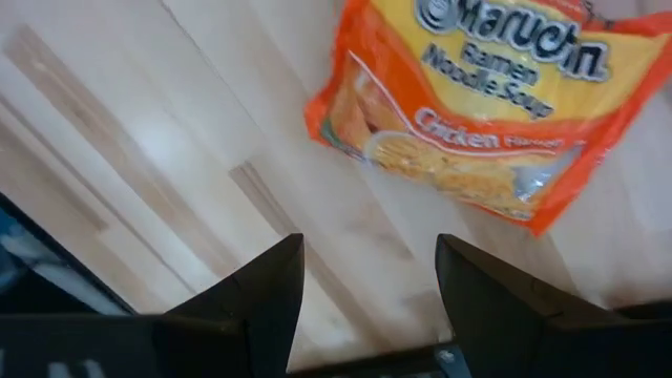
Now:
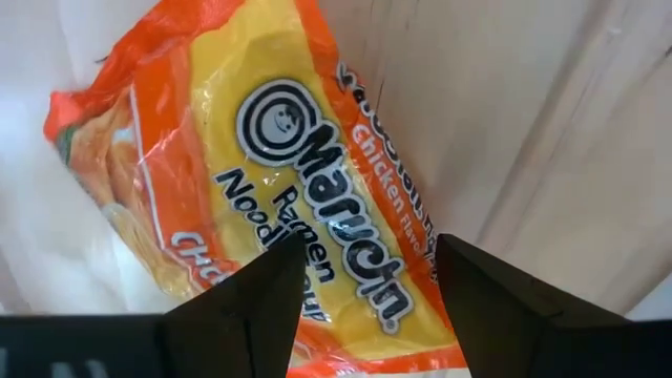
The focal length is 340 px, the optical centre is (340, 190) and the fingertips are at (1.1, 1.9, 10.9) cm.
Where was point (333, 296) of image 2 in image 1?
[545, 86]
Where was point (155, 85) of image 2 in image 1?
[356, 28]
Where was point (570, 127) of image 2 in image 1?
out of view
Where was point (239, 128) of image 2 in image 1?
[419, 16]
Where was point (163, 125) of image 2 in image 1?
[372, 44]
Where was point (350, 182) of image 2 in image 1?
[501, 7]
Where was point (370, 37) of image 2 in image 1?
out of view
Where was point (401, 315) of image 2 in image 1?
[602, 60]
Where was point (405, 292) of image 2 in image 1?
[593, 43]
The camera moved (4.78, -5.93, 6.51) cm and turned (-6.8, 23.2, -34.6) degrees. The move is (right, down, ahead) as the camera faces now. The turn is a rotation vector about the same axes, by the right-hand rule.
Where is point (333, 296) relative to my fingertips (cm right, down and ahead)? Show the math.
Match in image 1: (545, 86)
Lens distortion: small
With the camera's turn undone = (545, 86) rotated by (6.8, -23.2, 34.6) degrees = (425, 144)
Parallax in y = 144 − 296 = -152 px
Pixels from centre = 144 − 190 = -46 px
Depth = (focal length × move down − pixels from centre × move ahead) ÷ parallax = (340 × (-5.93) − (-46) × 6.51) ÷ (-152) = (-2016.2 − (-299.46)) ÷ (-152) = -1716.74 ÷ (-152) = 11.3 cm
Right of the camera = (x − centre x) × depth ÷ focal length = (333 − 340) × 11.3 ÷ 340 = -0.2 cm
Down from the camera = (y − centre y) × depth ÷ focal length = (296 − 190) × 11.3 ÷ 340 = 3.5 cm
Offset = (right, down, depth) − fingertips = (-0.2, 3.5, 11.3) − (1.1, 1.9, 10.9) = (-1.3, 1.6, 0.4) cm
Between the fingers? maybe
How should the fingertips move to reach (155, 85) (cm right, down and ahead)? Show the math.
Match in image 1: (356, 28)
Lens distortion: small
With the camera's turn undone = (356, 28) rotated by (6.8, -23.2, 34.6) degrees = (330, -24)
Parallax in x = 330 − 155 = 175 px
Pixels from centre = 330 − 340 = -10 px
Depth = (focal length × move right − pixels from centre × move ahead) ÷ parallax = (340 × 4.78 − (-10) × 6.51) ÷ 175 = (1625.2 − (-65.1)) ÷ 175 = 1690.3 ÷ 175 = 9.7 cm
Right of the camera = (x − centre x) × depth ÷ focal length = (155 − 340) × 9.7 ÷ 340 = -5.3 cm
Down from the camera = (y − centre y) × depth ÷ focal length = (85 − 190) × 9.7 ÷ 340 = -3.0 cm
Offset = (right, down, depth) − fingertips = (-5.3, -3.0, 9.7) − (1.1, 1.9, 10.9) = (-6.4, -4.9, -1.2) cm
Between the fingers? no
